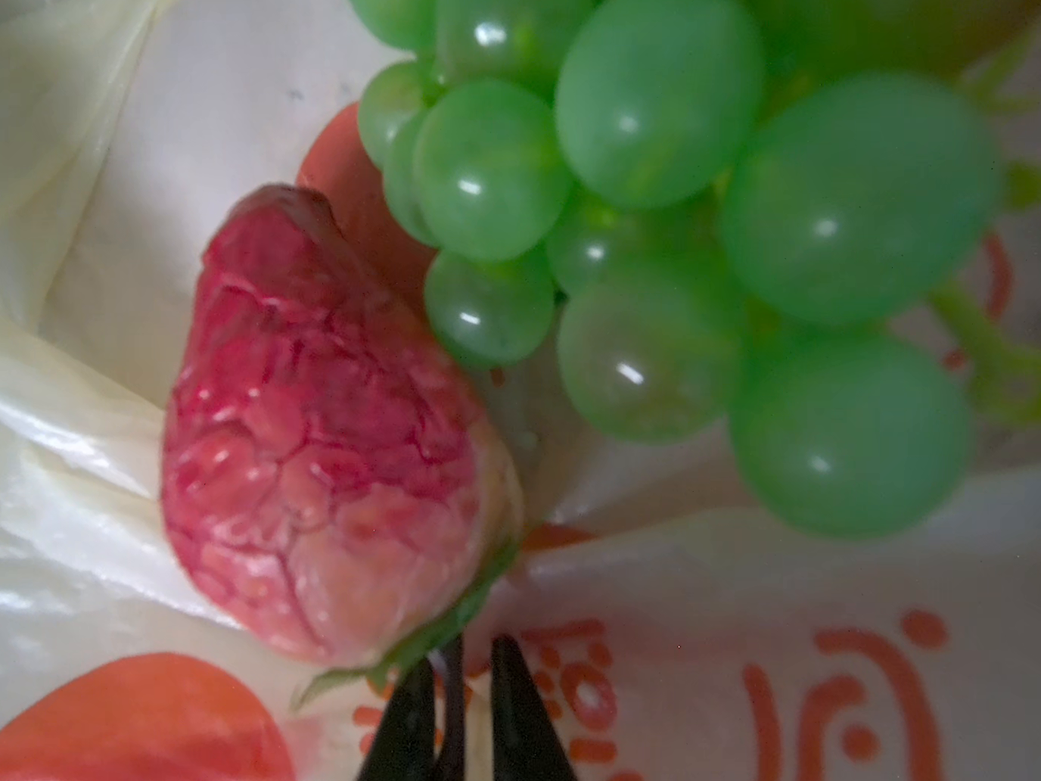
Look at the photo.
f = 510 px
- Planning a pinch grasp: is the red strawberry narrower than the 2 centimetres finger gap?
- no
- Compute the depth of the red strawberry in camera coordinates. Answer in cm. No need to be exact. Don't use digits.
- six centimetres
